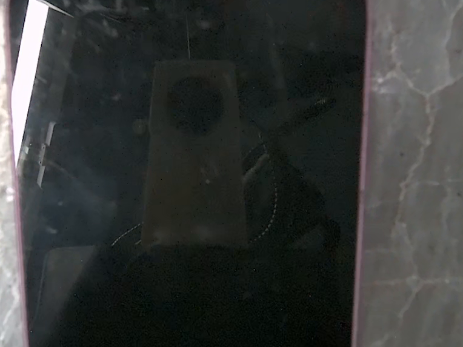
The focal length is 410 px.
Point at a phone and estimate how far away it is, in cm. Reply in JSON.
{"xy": [160, 323], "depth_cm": 9.3}
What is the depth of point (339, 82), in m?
0.088
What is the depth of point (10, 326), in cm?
9.6
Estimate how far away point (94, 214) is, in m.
0.090
